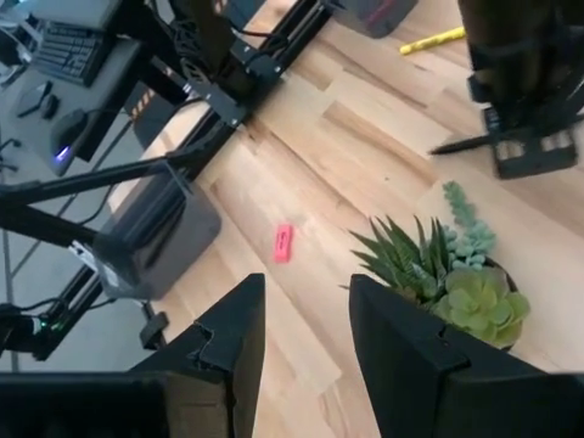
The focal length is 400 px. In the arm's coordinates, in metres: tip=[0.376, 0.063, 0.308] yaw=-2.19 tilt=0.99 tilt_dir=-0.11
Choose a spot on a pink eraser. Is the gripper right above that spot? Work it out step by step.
Pink eraser: at (284, 236)
Where the gripper would land: (505, 374)
Offset right in the image ≈ -0.223 m
Offset up in the image ≈ 0.184 m
Image right, in the arm's axes = (cos(yaw), sin(yaw)) = (cos(-2.19), sin(-2.19)) = (-0.580, -0.814)
Image up, in the arm's axes = (-sin(yaw), cos(yaw)) = (0.814, -0.580)
Move = offset right · image right + offset up · image up = -0.223 · (-0.580, -0.814) + 0.184 · (0.814, -0.580) = (0.279, 0.075) m
Goal = tip + move = (0.376, 0.063) + (0.279, 0.075) = (0.655, 0.138) m
Length of the move = √(0.279² + 0.075²) = 0.289 m
Lined up (within 0.02 m)? 0.289 ≥ 0.02, so no
